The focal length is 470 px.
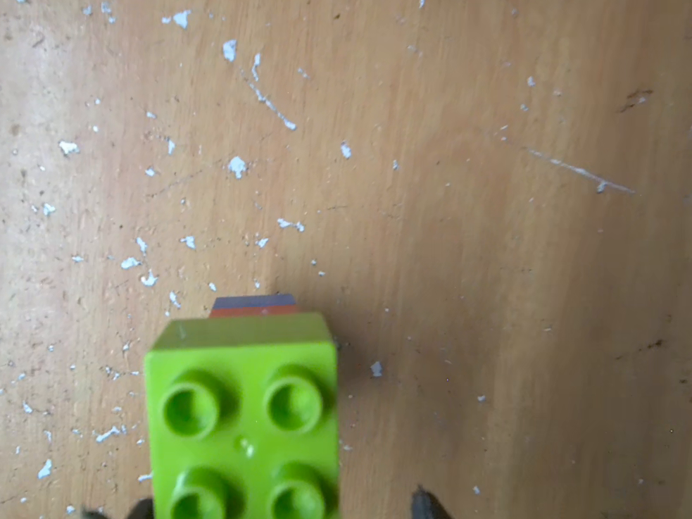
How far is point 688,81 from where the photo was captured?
25.4 centimetres

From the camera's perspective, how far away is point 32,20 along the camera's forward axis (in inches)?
7.57

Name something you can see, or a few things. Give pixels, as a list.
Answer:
- lime brick (245, 441)

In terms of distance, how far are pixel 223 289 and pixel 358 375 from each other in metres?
0.078

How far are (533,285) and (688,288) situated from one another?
0.079 metres

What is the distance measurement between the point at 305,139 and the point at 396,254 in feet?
0.223

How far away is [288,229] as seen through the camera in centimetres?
22.4

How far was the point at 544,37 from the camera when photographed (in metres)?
0.238

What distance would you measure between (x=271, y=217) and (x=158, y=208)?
53mm

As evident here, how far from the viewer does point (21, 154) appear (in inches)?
7.79

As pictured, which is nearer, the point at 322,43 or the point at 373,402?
the point at 322,43

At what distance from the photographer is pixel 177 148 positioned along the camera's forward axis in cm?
21.0

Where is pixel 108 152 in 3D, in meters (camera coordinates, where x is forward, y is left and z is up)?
(0.205, 0.111, 0.047)

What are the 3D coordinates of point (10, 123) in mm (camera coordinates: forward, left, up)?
(195, 154, 59)

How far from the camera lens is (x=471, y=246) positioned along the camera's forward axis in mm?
243

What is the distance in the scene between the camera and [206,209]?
0.216 m

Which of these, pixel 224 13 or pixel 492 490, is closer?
pixel 224 13

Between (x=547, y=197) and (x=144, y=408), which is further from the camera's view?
(x=547, y=197)
